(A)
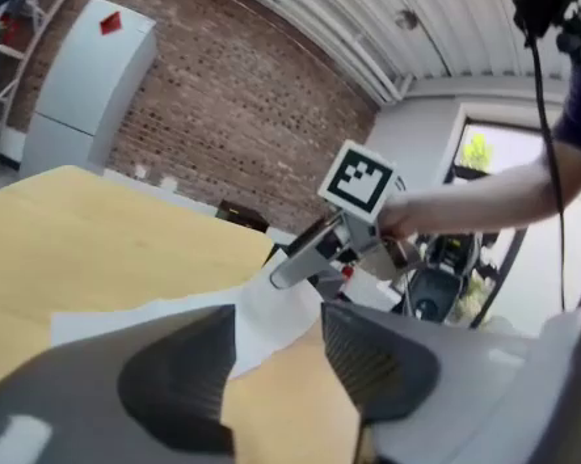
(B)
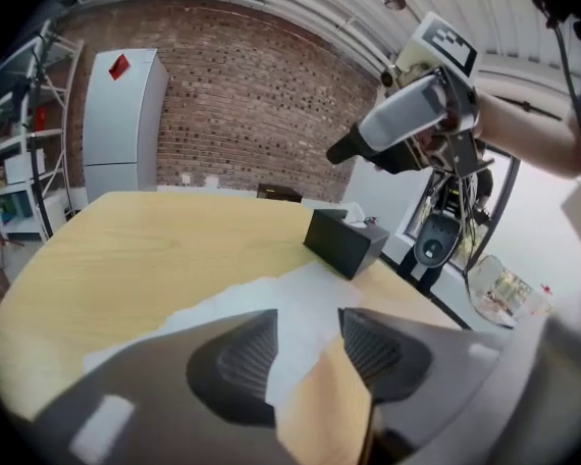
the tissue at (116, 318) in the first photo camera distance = 0.14 m
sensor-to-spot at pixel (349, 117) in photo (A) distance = 2.23 m
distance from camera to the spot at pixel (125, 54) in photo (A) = 0.67 m
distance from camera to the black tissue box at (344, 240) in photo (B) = 0.23 m
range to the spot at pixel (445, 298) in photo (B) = 1.16 m
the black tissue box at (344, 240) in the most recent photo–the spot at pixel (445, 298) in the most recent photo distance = 2.05 m
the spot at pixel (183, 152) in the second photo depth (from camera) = 1.36 m
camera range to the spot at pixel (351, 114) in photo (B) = 1.78 m
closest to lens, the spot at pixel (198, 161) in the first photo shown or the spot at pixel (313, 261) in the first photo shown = the spot at pixel (313, 261) in the first photo shown
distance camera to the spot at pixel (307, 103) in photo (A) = 1.91 m
